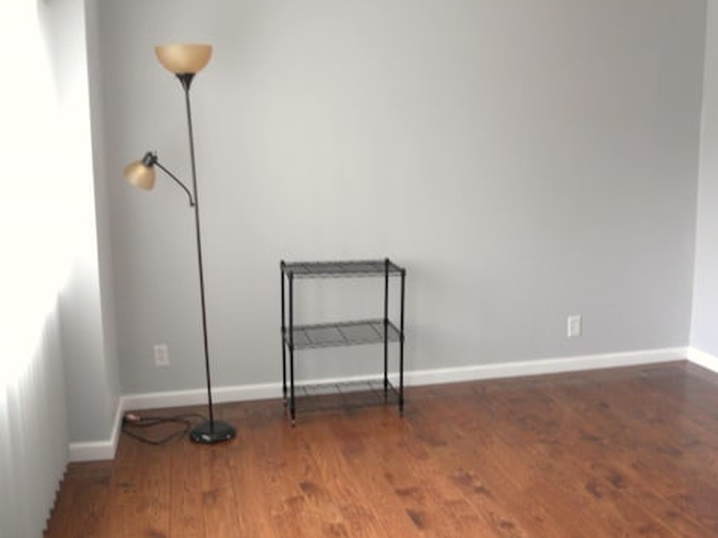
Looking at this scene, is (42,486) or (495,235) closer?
(42,486)

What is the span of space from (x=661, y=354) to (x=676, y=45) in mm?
1856

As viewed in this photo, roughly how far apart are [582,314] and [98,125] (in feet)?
9.25

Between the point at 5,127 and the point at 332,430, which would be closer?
the point at 5,127

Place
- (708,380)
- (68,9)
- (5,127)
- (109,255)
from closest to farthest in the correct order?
(5,127)
(68,9)
(109,255)
(708,380)

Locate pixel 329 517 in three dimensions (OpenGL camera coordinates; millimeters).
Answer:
(-107, -921, -2667)

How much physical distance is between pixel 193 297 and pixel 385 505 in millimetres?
1501

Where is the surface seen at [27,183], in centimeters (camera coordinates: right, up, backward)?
(-118, 31, -258)

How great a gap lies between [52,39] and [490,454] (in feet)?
8.25

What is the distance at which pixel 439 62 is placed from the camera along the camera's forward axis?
371 cm

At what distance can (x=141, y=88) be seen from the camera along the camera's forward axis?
3404 mm

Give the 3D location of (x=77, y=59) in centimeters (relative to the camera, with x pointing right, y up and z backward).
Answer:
(-112, 84, -288)

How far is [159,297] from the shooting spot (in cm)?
360

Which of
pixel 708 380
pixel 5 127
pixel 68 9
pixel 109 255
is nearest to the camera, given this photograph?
pixel 5 127

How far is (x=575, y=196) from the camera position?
4.03 metres

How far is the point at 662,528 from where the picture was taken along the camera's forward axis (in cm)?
254

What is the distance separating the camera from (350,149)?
12.1 feet

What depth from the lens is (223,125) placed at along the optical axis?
11.6 ft

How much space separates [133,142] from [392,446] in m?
1.89

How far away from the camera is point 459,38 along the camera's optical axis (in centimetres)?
371

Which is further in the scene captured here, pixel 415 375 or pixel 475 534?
pixel 415 375

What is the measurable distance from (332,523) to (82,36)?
212 centimetres

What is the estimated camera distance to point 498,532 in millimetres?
2538
